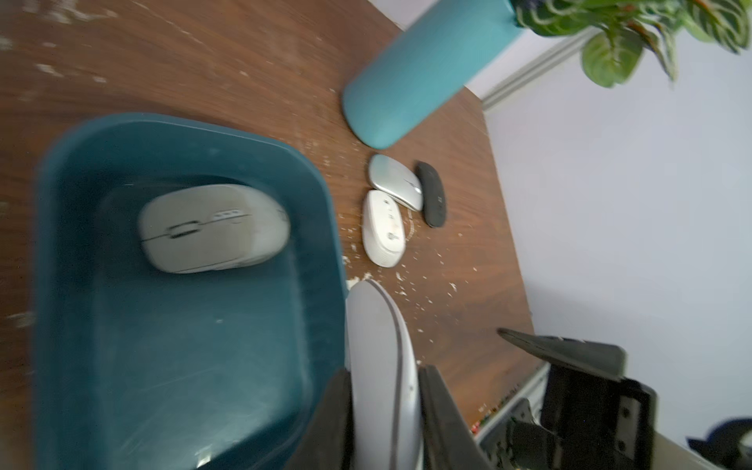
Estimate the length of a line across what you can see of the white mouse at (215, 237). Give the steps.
Actual size ≈ 5.7 cm
Edge pixels: (209, 185), (219, 269)
Apparent size = √((219 − 209)² + (269 − 185)²) = 85 px
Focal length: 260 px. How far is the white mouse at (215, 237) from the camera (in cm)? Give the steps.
Distance from the camera = focal length × actual size / apparent size = 260 × 5.7 / 85 = 17.4 cm
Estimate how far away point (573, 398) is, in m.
0.20
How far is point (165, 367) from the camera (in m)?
0.18
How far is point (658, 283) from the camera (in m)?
0.56
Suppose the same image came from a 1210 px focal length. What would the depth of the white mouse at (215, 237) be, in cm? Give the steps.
Distance from the camera = focal length × actual size / apparent size = 1210 × 5.7 / 85 = 81.1 cm
